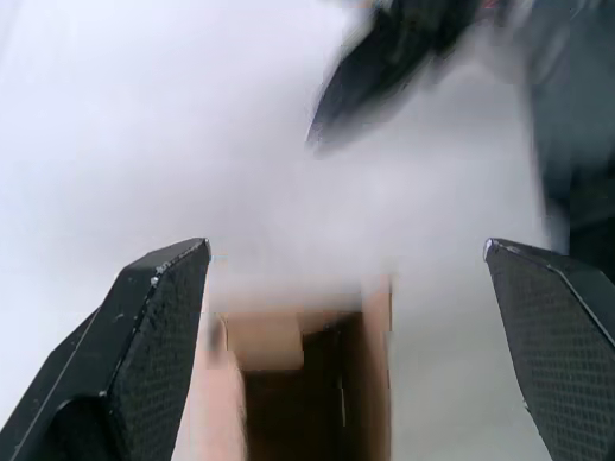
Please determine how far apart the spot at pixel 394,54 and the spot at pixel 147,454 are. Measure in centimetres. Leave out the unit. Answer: 20.0
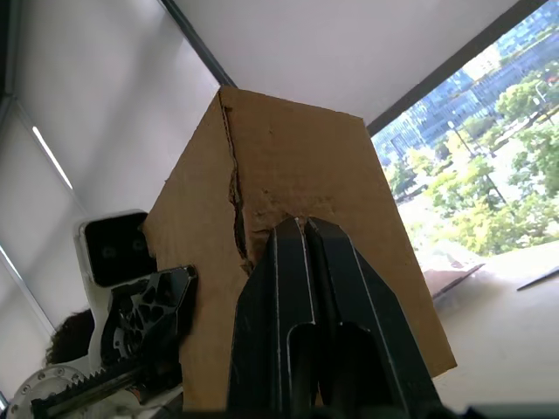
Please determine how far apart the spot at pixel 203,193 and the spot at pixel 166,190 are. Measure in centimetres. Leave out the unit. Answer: 4.7
